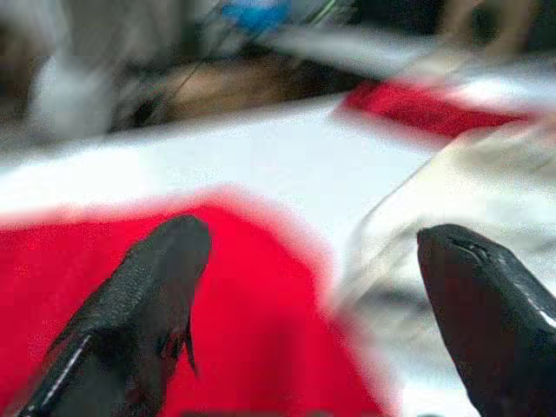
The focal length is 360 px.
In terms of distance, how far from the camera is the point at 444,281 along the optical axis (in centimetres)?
8.6

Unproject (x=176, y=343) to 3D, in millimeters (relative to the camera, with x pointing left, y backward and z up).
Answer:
(22, -76, -29)

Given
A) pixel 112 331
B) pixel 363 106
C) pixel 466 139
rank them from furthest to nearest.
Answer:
pixel 363 106
pixel 466 139
pixel 112 331

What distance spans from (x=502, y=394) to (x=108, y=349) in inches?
2.77

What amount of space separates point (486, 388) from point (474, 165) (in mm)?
341

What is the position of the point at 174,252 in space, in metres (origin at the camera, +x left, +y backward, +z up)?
(0.023, -0.076, -0.009)

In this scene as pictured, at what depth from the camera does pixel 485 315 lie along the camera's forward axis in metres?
0.069

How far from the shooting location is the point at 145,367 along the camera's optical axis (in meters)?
0.064

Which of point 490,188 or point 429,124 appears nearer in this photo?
point 490,188

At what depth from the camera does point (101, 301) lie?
60mm

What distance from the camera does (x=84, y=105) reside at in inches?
35.91

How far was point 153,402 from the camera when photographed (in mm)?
68

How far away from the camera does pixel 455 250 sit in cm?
7.9

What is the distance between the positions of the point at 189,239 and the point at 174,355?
0.027 metres

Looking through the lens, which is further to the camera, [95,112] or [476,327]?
[95,112]

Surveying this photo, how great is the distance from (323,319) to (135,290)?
0.130 m

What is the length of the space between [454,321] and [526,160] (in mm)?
318

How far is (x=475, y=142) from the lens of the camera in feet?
1.297

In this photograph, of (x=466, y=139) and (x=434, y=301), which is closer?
(x=434, y=301)

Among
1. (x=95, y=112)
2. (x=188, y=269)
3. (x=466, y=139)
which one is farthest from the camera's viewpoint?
(x=95, y=112)

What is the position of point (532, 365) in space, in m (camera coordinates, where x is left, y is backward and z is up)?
(-0.042, -0.059, -0.026)

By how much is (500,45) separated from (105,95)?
1033 millimetres

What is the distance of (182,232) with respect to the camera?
0.084 metres
